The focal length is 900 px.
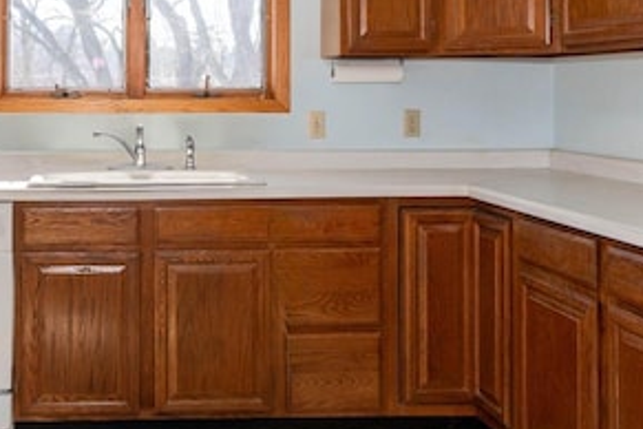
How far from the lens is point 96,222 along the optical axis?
9.70ft

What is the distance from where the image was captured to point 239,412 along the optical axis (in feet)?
10.2

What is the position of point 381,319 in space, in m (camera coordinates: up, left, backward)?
(-0.36, -0.20, -3.18)

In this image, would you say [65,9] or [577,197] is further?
[65,9]

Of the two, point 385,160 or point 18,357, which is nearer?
point 18,357

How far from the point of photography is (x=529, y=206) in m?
2.78

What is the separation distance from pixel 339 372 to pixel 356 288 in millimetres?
297

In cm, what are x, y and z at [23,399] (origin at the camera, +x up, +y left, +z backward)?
(-63, 101, -296)

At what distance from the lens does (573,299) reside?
8.39 feet

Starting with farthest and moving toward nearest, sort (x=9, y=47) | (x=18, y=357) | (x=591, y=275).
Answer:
(x=9, y=47) > (x=18, y=357) > (x=591, y=275)

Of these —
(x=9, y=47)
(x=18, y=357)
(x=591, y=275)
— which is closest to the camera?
(x=591, y=275)

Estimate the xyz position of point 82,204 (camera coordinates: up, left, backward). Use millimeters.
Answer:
(32, 800, -2933)

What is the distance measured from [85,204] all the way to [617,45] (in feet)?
5.79

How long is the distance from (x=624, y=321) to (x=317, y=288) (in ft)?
3.59

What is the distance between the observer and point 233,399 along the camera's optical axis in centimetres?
309

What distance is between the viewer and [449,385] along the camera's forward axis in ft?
10.6

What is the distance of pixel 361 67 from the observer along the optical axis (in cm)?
355

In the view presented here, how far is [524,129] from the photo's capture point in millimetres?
3817

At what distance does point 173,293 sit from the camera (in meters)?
3.02

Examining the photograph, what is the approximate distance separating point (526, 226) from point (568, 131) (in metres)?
1.02

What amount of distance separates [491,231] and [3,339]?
5.46 ft

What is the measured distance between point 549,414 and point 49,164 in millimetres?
2001
